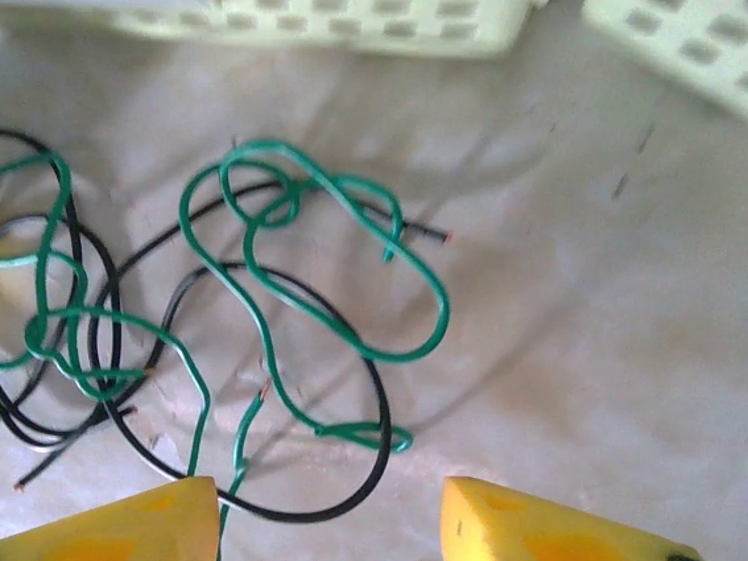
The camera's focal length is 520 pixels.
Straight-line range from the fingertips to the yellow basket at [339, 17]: 4.6 inches.
